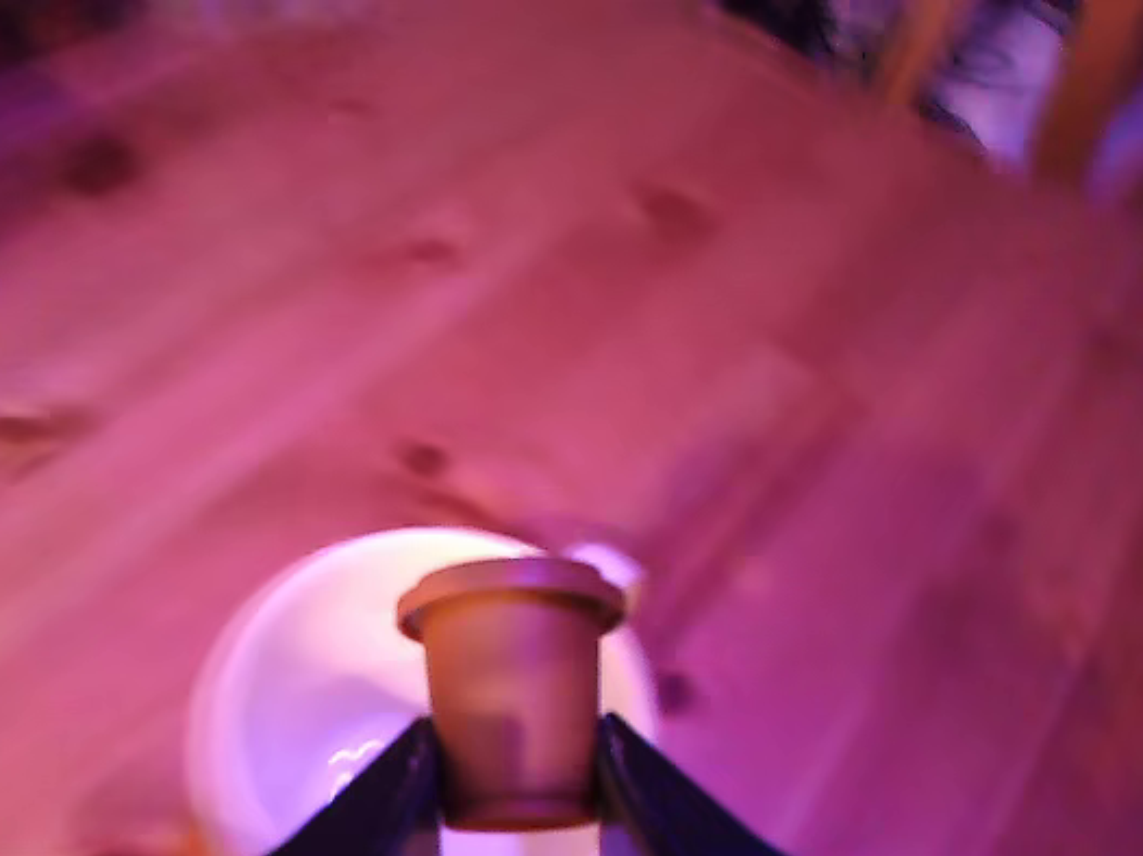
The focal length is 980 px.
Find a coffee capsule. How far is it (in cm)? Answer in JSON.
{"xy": [513, 685], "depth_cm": 11.9}
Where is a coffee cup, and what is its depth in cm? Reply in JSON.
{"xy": [285, 694], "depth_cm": 19.9}
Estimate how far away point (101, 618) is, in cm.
27.4
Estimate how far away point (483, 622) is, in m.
0.121
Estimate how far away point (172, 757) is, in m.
0.252
